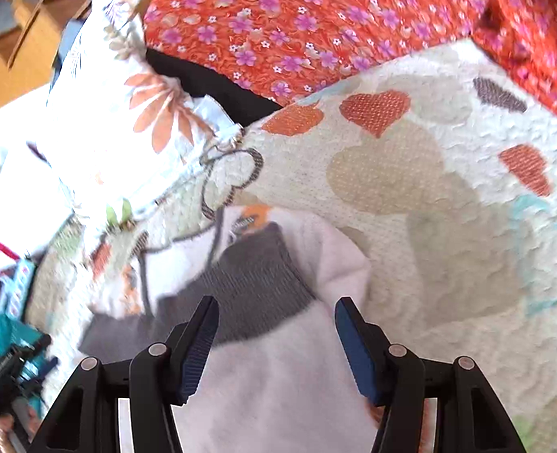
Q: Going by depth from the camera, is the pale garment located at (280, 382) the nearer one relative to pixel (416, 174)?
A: Yes
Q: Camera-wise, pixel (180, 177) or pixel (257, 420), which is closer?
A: Pixel (257, 420)
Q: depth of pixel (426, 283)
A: 14.7 cm
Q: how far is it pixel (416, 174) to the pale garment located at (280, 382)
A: 19.4 cm
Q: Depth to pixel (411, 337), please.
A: 13.5 cm
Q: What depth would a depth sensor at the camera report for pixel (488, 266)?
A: 12.7 cm
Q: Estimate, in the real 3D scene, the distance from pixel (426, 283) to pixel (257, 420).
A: 14.3 cm
